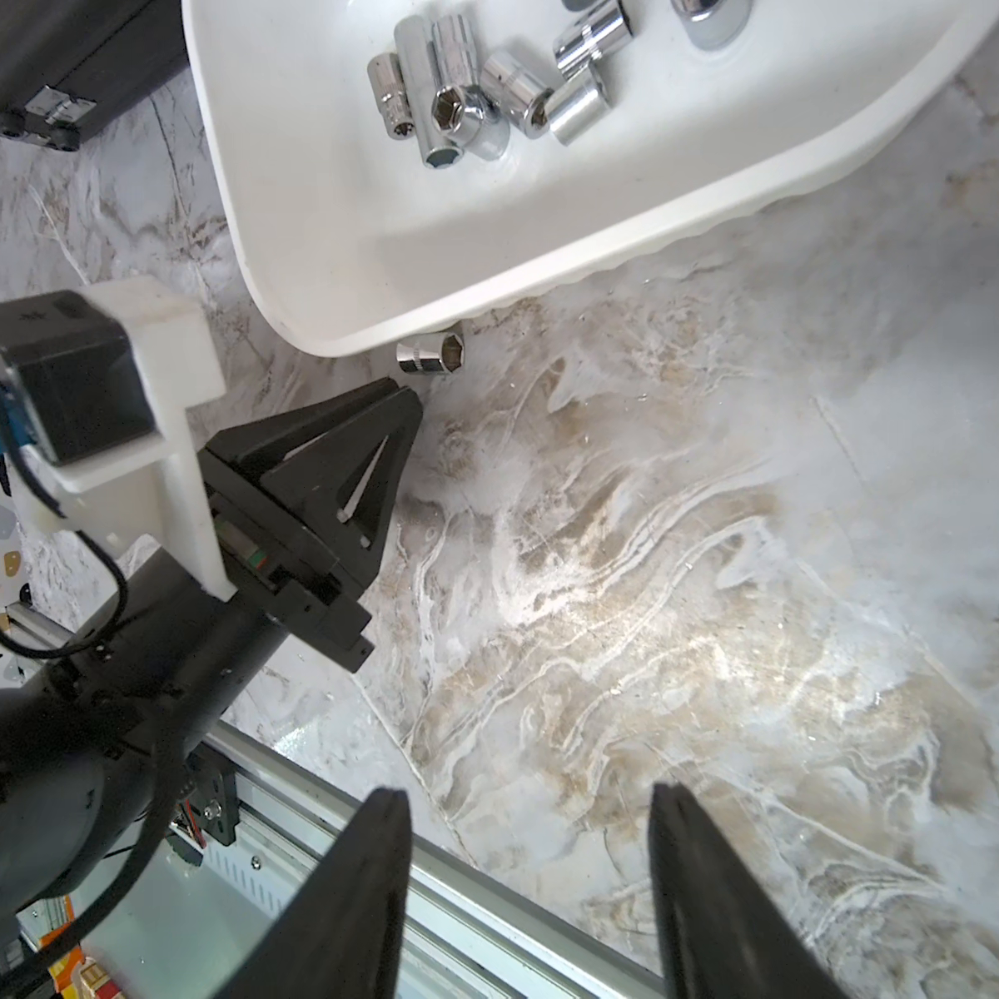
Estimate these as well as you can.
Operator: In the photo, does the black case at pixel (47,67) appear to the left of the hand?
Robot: yes
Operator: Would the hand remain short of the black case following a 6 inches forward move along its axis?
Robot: yes
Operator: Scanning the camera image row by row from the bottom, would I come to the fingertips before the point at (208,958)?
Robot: No.
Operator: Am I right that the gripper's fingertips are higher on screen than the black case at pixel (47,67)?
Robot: No.
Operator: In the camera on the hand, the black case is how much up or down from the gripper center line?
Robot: 5.7 inches up relative to the gripper axis.
